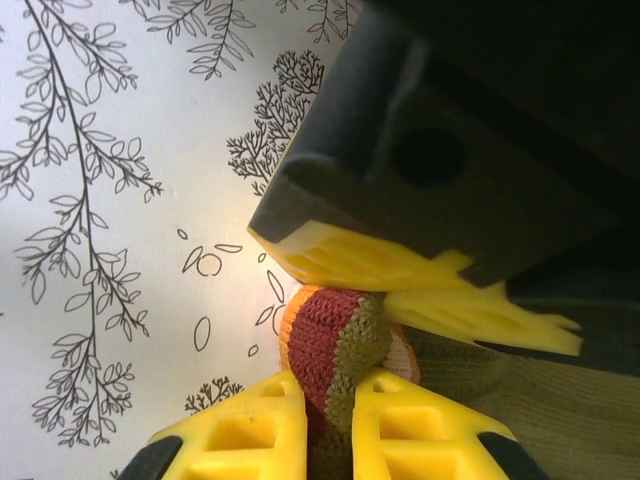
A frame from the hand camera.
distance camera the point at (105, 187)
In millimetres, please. About 87 mm from the camera.
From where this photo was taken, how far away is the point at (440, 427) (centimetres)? About 7.0 cm.
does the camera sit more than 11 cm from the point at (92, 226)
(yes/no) No.
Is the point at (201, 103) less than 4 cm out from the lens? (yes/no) No.
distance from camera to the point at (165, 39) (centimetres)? 9.7 cm from the camera.
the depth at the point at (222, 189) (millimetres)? Approximately 100 mm.
